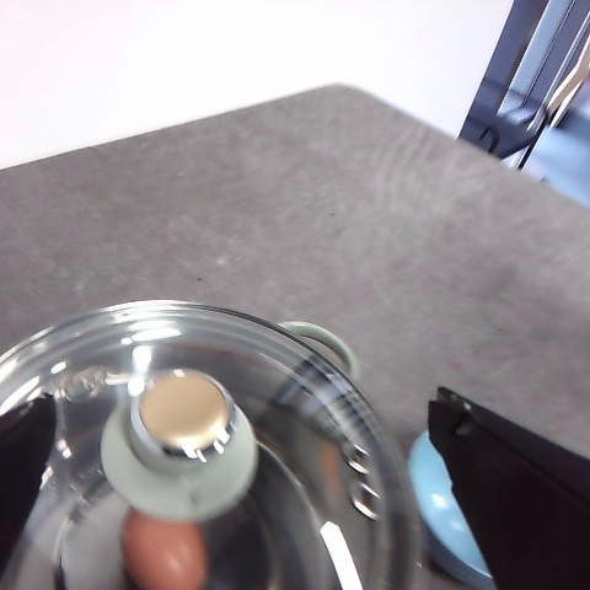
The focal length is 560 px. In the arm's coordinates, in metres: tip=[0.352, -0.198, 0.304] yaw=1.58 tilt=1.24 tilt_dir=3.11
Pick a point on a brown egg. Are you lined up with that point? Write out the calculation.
Brown egg: at (164, 552)
Going straight down, the gripper lands: below the image
Gap right in the image ≈ -0.021 m
Gap up in the image ≈ 0.063 m
Image right, in the arm's axes = (cos(yaw), sin(yaw)) = (cos(1.58), sin(1.58)) = (-0.009, 1.000)
Image up, in the arm's axes = (-sin(yaw), cos(yaw)) = (-1.000, -0.009)
Move = gap right × image right + gap up × image up = -0.021 × (-0.009, 1.000) + 0.063 × (-1.000, -0.009) = (-0.063, -0.022) m
New position = tip + move = (0.352, -0.198) + (-0.063, -0.022) = (0.289, -0.220) m
Distance to move = √((-0.063)² + (-0.022)²) = 0.067 m
Lined up (within 0.02 m)? 0.067 ≥ 0.02, so no
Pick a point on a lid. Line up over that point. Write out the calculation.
Lid: at (218, 451)
Going straight down, the gripper lands: below the image
Gap right in the image ≈ 0.001 m
Gap up in the image ≈ 0.066 m
Image right, in the arm's axes = (cos(yaw), sin(yaw)) = (cos(1.58), sin(1.58)) = (-0.009, 1.000)
Image up, in the arm's axes = (-sin(yaw), cos(yaw)) = (-1.000, -0.009)
Move = gap right × image right + gap up × image up = 0.001 × (-0.009, 1.000) + 0.066 × (-1.000, -0.009) = (-0.066, 0.000) m
New position = tip + move = (0.352, -0.198) + (-0.066, 0.000) = (0.286, -0.198) m
Distance to move = √((-0.066)² + 0.000²) = 0.066 m
Lined up before moving (within 0.02 m)? 0.066 ≥ 0.02, so no
